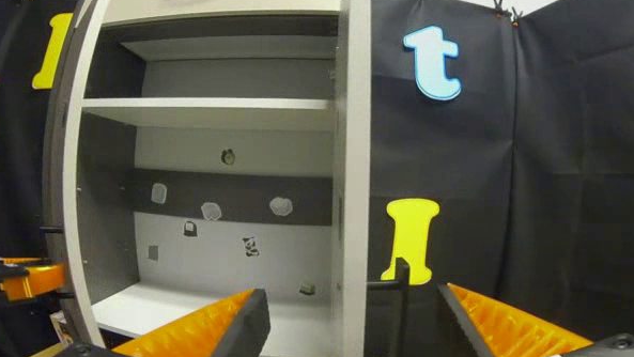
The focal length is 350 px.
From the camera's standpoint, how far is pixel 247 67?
645 millimetres

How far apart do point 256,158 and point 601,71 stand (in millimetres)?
832

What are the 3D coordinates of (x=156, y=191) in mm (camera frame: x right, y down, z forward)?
(-344, 41, 679)

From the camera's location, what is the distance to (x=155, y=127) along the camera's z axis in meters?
0.666

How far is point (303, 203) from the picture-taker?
685 mm

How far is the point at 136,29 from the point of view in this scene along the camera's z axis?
430mm

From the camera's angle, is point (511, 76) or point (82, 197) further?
point (511, 76)

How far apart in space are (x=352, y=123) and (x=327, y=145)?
18.53 inches

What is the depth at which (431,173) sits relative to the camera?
849mm

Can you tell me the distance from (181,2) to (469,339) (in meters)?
0.512

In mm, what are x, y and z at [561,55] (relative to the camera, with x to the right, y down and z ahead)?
(644, -352, 676)

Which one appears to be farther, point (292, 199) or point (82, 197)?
point (292, 199)

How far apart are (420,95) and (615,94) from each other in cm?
50.5

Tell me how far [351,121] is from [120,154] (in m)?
0.584

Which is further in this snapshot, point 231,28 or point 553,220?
point 553,220

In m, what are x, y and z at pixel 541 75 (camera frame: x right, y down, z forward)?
(0.622, -0.310, 0.760)

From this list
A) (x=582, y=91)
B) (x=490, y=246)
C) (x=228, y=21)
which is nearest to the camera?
(x=228, y=21)

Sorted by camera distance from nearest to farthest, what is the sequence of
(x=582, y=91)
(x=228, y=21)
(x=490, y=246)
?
(x=228, y=21) → (x=582, y=91) → (x=490, y=246)

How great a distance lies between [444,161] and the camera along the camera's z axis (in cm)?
85.0

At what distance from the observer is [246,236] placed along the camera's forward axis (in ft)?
2.260

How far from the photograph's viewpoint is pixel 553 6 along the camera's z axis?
669 millimetres

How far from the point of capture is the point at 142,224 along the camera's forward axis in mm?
685

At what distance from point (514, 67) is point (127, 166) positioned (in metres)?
1.071
